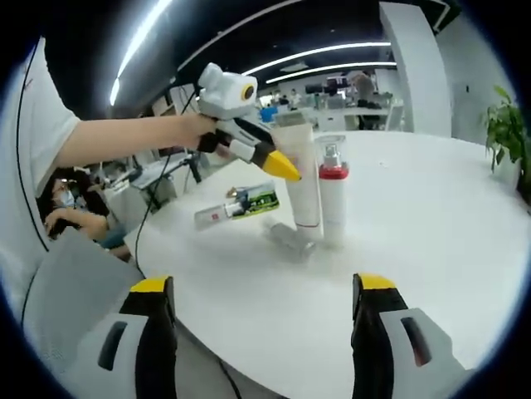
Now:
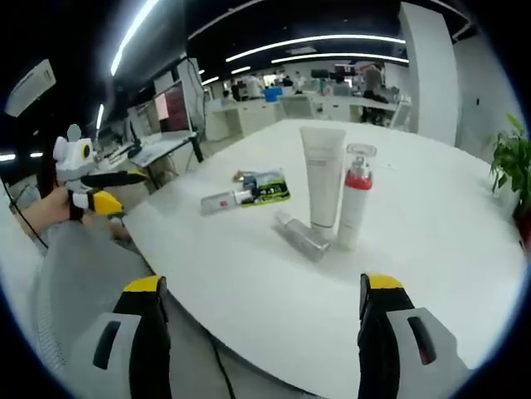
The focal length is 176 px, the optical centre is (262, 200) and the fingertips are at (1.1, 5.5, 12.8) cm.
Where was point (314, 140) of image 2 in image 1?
[284, 138]
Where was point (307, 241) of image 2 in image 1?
[291, 242]
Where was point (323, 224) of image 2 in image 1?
[308, 224]
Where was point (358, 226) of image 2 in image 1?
[341, 221]
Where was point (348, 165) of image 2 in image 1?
[320, 157]
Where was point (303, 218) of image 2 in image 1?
[288, 221]
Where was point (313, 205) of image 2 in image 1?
[294, 206]
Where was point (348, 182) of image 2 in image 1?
[321, 175]
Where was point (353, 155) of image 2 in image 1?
[322, 146]
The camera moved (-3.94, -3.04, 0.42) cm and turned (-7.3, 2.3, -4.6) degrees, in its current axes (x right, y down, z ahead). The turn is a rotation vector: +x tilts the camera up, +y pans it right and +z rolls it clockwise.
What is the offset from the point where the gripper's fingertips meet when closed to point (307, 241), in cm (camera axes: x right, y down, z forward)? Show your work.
Same point in image 1: (291, 242)
Lens distortion: small
Corrected for the turn = (291, 242) rotated by (7.3, -2.3, 4.6) degrees = (281, 221)
Shift in x = 281 - 307 = -26 px
Pixels from centre = 281 - 262 = 19 px
Depth = (focal length × move right - pixels from centre × move ahead) / shift = (176 × (-3.94) - 19 × 0.42) / (-26) = (-693.44 - 7.98) / (-26) = -701.42 / (-26) = 27.0 cm
Right of the camera ≈ 7.1 cm
Down from the camera ≈ 6.6 cm
Offset = (right, down, depth) - fingertips = (7.1, 6.6, 27.0) - (1.1, 5.5, 12.8) = (6.0, 1.1, 14.2) cm
Would closing now pinch that exact spot? no
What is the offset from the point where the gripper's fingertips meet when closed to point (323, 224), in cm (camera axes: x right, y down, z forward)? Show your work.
Same point in image 1: (308, 224)
Lens distortion: too large to triangulate
Depth by eye ≈ 27.3 cm
Right of the camera ≈ 9.9 cm
Down from the camera ≈ 4.0 cm
Offset = (right, down, depth) - fingertips = (9.9, 4.0, 27.3) - (1.1, 5.5, 12.8) = (8.8, -1.5, 14.5) cm
Would closing now pinch that exact spot? no
